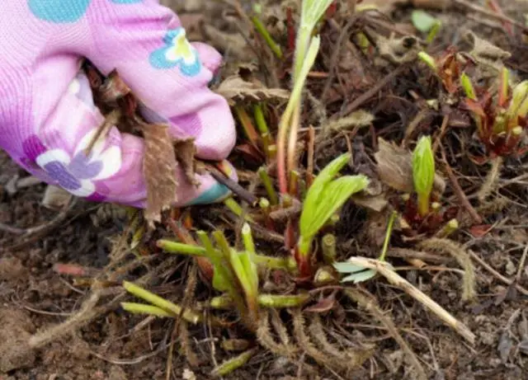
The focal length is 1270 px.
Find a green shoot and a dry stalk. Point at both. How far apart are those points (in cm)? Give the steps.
Green shoot: at (294, 110), depth ≈ 48.5 cm
Dry stalk: at (414, 293), depth ≈ 44.6 cm
Offset in the image plane ≈ 7.9 cm
Depth offset = 48.5 − 44.6 = 3.9 cm
Straight-line distance = √(offset in the image plane² + depth offset²) = √(7.9² + 3.9²) = 8.8 cm
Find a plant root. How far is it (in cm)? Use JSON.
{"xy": [319, 353], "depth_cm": 44.0}
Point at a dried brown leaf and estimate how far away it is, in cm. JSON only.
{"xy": [158, 171], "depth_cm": 43.9}
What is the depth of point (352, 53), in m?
0.534
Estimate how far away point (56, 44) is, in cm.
42.5
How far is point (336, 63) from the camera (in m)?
0.526
